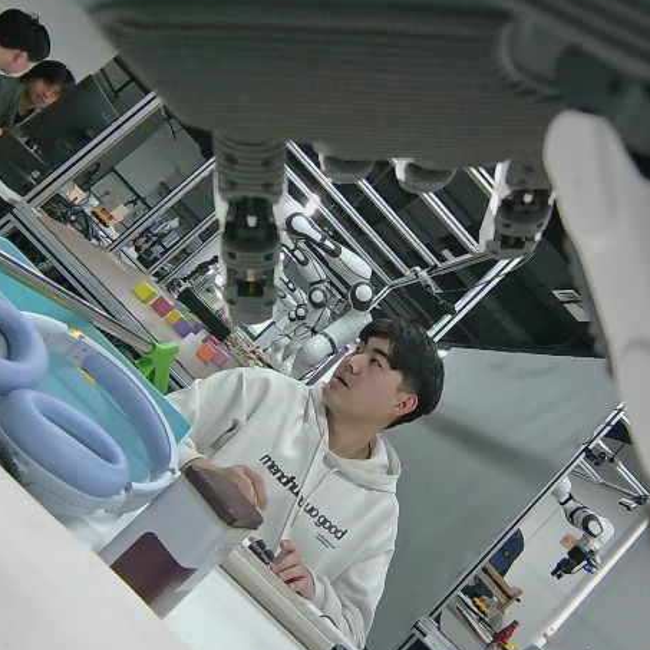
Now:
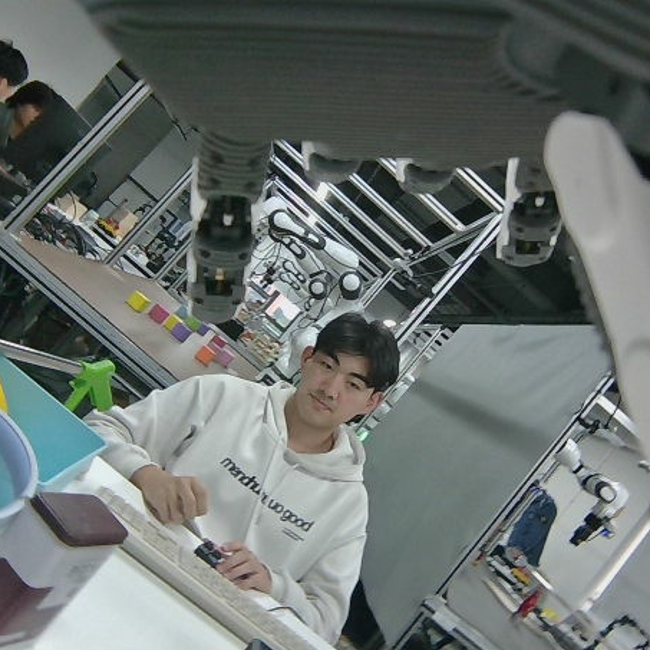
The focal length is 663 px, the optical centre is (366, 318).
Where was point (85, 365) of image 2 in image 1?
[154, 343]
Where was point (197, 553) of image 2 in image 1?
[251, 550]
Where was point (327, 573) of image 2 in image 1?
[356, 584]
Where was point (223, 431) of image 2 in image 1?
[264, 427]
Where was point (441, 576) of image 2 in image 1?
[435, 598]
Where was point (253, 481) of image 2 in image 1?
[291, 481]
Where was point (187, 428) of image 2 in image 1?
[228, 421]
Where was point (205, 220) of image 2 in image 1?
moved
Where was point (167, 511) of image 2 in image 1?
hidden
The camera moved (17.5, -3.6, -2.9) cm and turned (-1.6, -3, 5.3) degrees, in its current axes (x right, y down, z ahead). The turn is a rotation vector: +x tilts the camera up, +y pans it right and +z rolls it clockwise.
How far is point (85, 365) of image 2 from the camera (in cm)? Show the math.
Match in image 1: (154, 343)
Lens distortion: small
With the camera's turn undone = (154, 343) rotated by (1.6, 3, -5.3) degrees = (194, 342)
Disparity in x = 194 − 85 = 109 px
Pixels from centre = 194 − 366 = -172 px
Depth = (focal length × move right − pixels from centre × move ahead) ÷ disparity = (663 × 17.5 − (-172) × (-2.9)) ÷ 109 = (11602.5 − 498.8) ÷ 109 = 11103.7 ÷ 109 = 101.9 cm
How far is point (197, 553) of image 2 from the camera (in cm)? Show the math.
Match in image 1: (251, 550)
Lens distortion: small
With the camera's turn undone = (251, 550) rotated by (1.6, 3, -5.3) degrees = (308, 536)
Disparity in x = 308 − 197 = 111 px
Pixels from centre = 308 − 366 = -58 px
Depth = (focal length × move right − pixels from centre × move ahead) ÷ disparity = (663 × 17.5 − (-58) × (-2.9)) ÷ 111 = (11602.5 − 168.2) ÷ 111 = 11434.3 ÷ 111 = 103.0 cm
